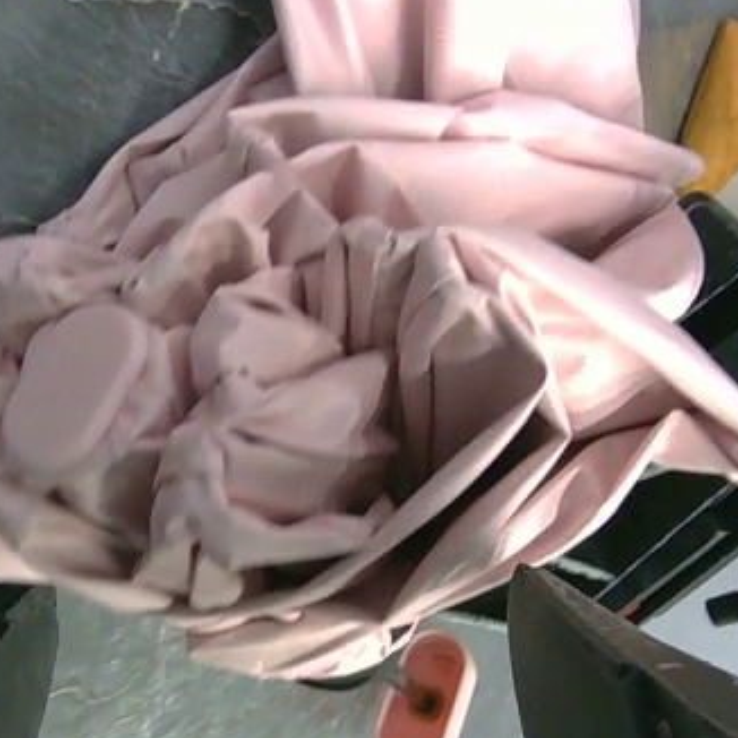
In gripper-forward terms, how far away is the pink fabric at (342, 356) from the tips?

~1.1 cm

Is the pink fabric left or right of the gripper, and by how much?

1.0 cm right

